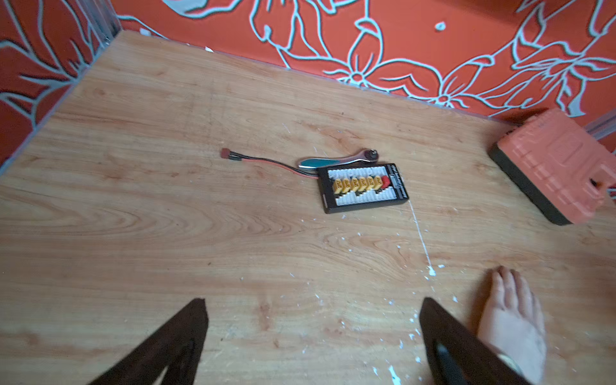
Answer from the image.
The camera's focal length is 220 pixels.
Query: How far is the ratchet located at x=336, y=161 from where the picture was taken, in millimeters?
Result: about 362 millimeters
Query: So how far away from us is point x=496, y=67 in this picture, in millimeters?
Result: about 485 millimeters
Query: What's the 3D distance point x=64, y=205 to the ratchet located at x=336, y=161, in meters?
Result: about 0.36 meters
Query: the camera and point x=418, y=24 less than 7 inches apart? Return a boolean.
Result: false
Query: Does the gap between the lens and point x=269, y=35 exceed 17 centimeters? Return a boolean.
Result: true
